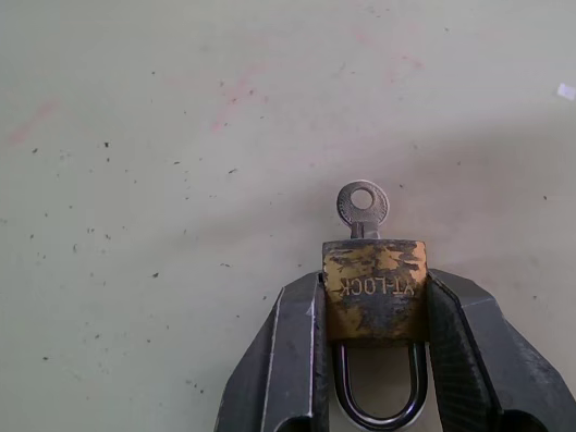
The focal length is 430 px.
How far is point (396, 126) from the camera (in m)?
0.120
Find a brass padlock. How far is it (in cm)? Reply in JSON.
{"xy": [374, 287], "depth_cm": 9.2}
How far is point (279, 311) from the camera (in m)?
0.076
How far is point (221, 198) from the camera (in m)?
0.116
